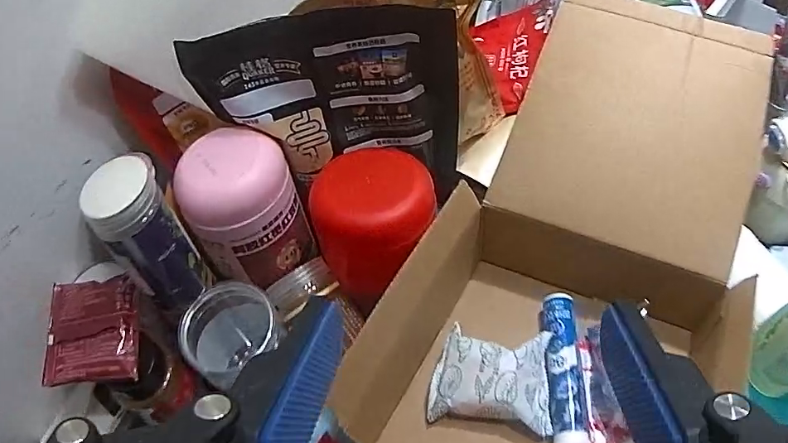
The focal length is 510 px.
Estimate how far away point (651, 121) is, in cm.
44.3
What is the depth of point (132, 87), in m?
0.364
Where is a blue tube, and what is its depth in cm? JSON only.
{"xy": [562, 367], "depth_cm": 39.9}
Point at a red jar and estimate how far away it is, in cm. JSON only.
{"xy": [374, 216], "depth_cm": 36.8}
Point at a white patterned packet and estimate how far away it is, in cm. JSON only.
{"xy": [485, 377], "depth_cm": 38.1}
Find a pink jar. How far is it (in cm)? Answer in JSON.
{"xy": [241, 209], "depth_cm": 38.5}
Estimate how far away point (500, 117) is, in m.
0.557
